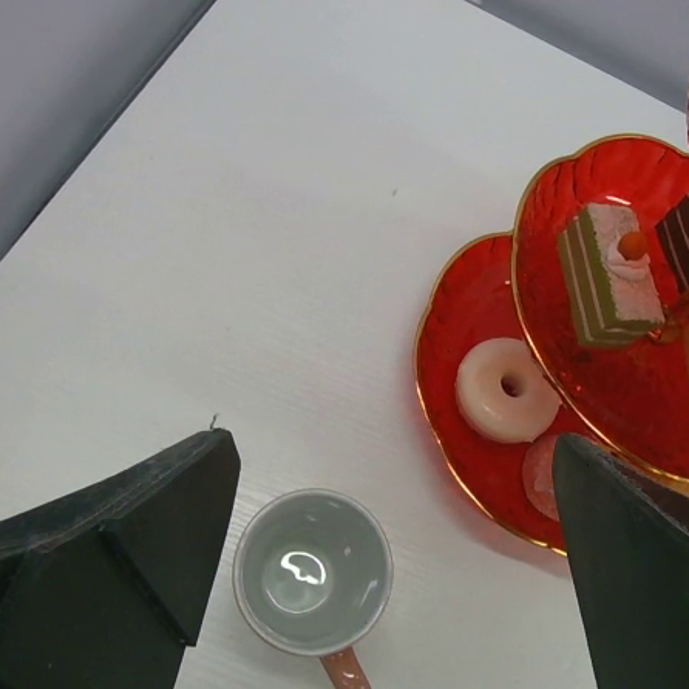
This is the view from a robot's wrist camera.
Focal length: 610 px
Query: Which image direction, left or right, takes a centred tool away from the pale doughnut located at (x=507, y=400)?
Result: left
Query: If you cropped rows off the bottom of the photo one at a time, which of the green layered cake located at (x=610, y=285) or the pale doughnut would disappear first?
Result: the pale doughnut
